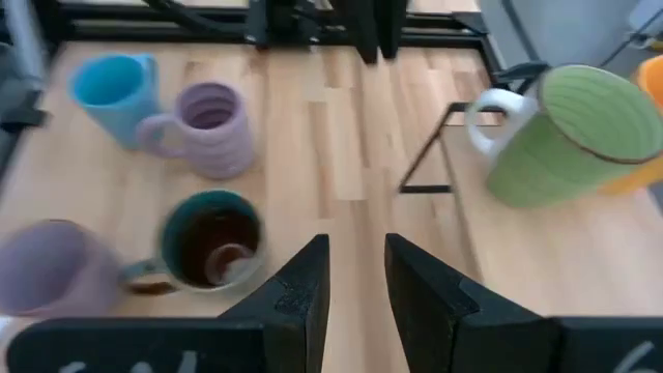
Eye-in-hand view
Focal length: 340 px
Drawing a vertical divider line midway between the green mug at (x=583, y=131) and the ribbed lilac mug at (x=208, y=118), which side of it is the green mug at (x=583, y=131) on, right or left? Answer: right
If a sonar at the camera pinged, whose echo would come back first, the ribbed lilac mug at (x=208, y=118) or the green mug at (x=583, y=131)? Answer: the green mug
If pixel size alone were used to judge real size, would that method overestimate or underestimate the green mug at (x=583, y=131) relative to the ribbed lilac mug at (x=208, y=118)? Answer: overestimate
